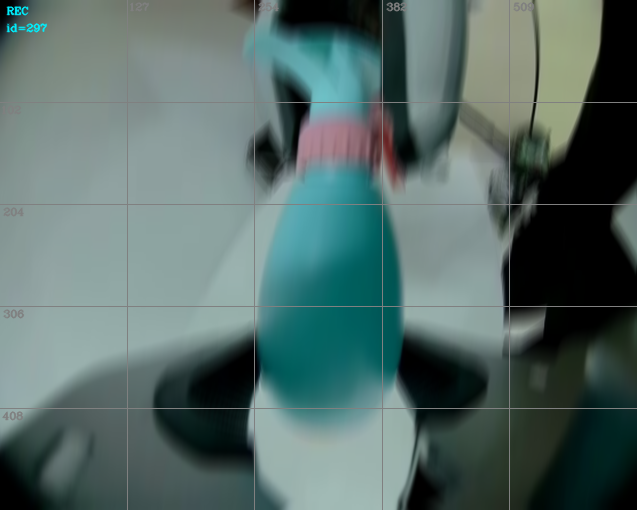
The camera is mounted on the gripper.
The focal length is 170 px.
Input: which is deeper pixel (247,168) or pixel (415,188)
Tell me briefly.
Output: Pixel (247,168) is deeper.
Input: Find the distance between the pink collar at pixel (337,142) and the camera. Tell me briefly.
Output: Approximately 5.1 cm.
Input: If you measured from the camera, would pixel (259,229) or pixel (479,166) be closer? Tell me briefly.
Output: Should be pixel (259,229).
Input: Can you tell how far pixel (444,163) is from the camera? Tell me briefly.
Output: Its depth is about 31.1 cm.
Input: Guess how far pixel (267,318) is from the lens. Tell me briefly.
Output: The depth is 6.3 cm.
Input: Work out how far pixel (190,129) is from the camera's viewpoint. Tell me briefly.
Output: Somewhere near 76.6 cm.
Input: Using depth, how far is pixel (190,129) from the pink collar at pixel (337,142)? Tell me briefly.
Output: The distance is about 127.9 cm.
